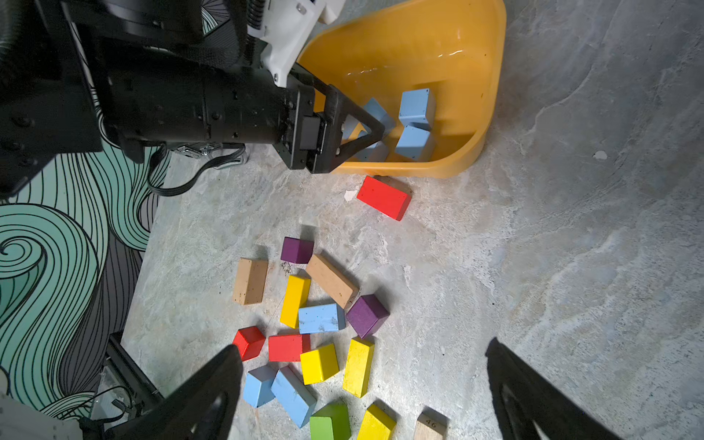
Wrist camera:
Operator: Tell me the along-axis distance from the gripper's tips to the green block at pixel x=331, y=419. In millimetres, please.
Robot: 80 millimetres
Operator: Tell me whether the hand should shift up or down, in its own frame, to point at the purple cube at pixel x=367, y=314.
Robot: down
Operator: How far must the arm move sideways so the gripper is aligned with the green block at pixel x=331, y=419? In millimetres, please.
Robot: left: 29 millimetres
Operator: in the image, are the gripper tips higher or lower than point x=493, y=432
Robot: higher
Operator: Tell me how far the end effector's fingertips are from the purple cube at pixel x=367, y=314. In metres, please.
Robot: 0.165 metres
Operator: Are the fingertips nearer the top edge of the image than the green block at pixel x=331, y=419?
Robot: yes
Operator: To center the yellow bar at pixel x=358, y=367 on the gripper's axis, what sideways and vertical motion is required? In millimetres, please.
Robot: left: 1 millimetre, down: 167 millimetres
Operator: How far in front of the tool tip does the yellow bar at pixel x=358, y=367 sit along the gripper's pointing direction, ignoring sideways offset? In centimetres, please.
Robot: 10.9 centimetres
